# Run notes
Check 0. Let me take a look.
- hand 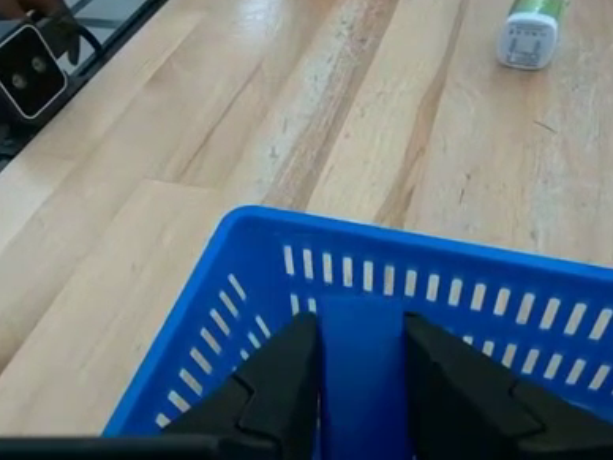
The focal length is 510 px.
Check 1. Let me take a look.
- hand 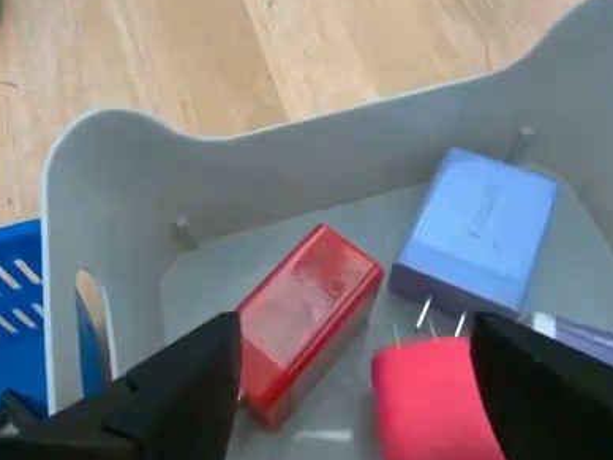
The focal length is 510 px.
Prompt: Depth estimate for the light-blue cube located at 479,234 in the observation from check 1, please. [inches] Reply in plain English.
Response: It's 7.1 inches away.

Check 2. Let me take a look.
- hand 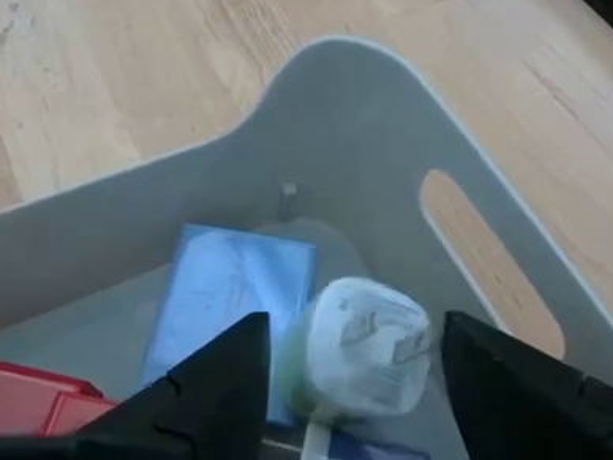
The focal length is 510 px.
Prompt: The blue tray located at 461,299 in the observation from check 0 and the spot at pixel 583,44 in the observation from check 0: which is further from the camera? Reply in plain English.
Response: Looks like the spot at pixel 583,44 in the observation from check 0.

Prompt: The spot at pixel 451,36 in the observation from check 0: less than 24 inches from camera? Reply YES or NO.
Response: YES.

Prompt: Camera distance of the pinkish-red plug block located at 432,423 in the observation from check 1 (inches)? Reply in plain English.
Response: Around 5.5 inches.

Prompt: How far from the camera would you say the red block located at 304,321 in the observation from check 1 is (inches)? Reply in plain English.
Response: About 5.8 inches.

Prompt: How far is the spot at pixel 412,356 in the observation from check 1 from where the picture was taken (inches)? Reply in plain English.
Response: 5.8 inches from the camera.

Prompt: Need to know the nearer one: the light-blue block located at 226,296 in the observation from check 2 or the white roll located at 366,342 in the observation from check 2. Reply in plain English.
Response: The white roll, it seems.

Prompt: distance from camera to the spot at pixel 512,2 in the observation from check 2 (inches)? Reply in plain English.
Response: I'd estimate 10.9 inches.

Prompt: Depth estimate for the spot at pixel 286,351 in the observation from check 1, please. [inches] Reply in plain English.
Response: I'd estimate 5.6 inches.

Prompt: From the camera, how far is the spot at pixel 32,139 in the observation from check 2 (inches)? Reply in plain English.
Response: That's 8.2 inches.

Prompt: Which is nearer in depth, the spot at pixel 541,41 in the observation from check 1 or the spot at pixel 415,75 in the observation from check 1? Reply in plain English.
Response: Should be the spot at pixel 541,41 in the observation from check 1.

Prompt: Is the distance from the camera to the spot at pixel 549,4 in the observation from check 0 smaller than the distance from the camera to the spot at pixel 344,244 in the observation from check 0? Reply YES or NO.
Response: NO.

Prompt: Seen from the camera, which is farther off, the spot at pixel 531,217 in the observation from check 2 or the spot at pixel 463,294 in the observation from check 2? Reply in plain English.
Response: Farther: the spot at pixel 463,294 in the observation from check 2

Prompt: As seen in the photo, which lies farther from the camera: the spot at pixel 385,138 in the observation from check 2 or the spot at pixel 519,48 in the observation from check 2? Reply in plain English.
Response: Probably the spot at pixel 519,48 in the observation from check 2.

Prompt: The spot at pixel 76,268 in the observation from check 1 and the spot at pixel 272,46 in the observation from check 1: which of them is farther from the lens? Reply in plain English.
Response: The spot at pixel 272,46 in the observation from check 1, it's more distant.

